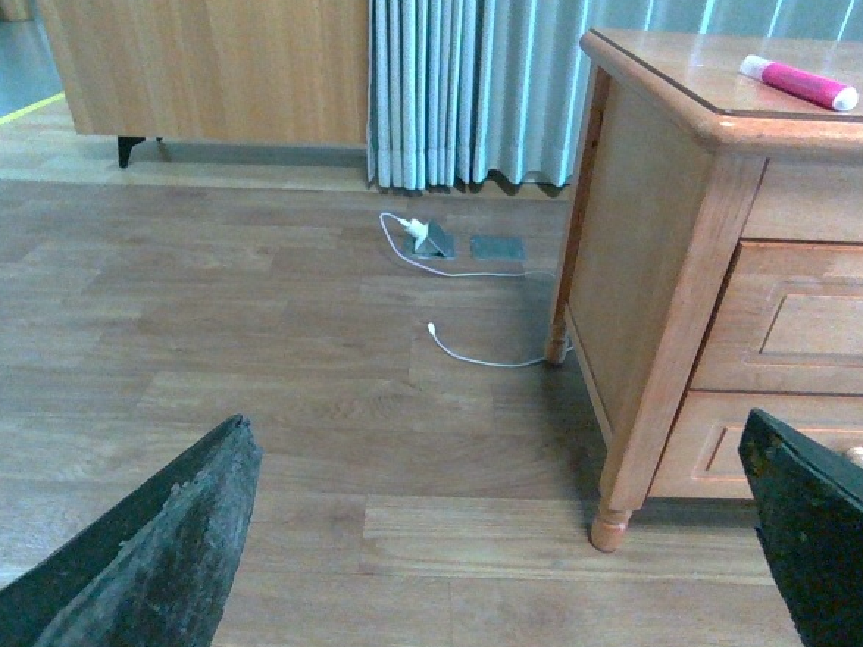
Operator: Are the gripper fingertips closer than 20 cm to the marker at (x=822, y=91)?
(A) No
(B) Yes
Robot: A
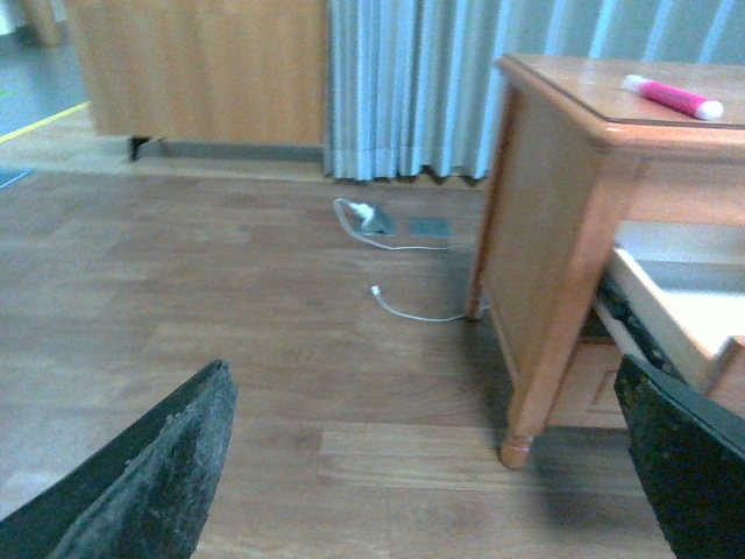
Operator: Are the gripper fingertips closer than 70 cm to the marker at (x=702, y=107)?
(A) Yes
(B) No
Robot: A
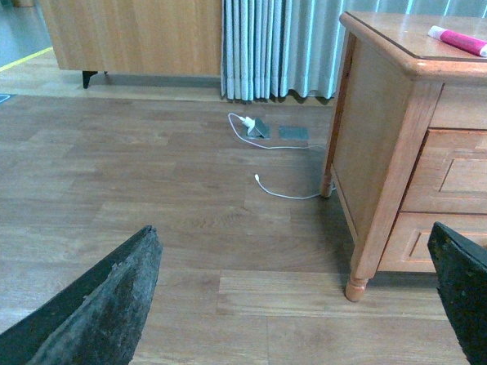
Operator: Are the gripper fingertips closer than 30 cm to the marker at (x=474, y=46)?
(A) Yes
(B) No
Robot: B
